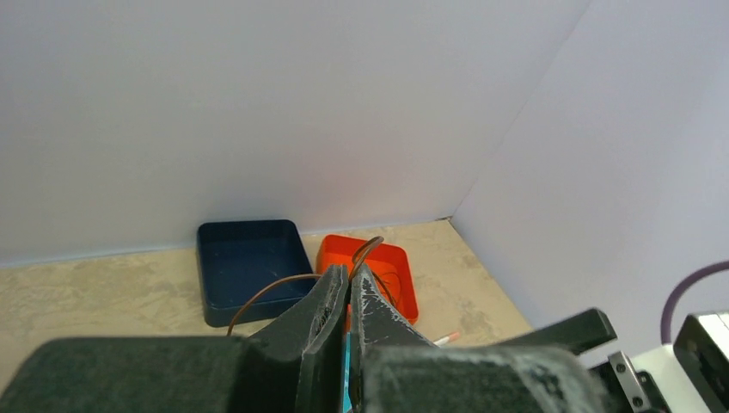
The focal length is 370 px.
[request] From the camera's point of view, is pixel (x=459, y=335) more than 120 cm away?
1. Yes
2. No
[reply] 2. No
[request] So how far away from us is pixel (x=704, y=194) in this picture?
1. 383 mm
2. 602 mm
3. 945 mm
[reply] 2. 602 mm
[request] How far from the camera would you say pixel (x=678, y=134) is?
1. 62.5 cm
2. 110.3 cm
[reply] 1. 62.5 cm
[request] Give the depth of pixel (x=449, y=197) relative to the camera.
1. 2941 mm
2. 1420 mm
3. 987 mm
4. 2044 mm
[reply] 3. 987 mm
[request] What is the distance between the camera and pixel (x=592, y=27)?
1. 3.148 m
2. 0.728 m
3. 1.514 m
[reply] 2. 0.728 m
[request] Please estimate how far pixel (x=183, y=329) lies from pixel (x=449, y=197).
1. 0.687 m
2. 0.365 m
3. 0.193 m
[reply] 1. 0.687 m
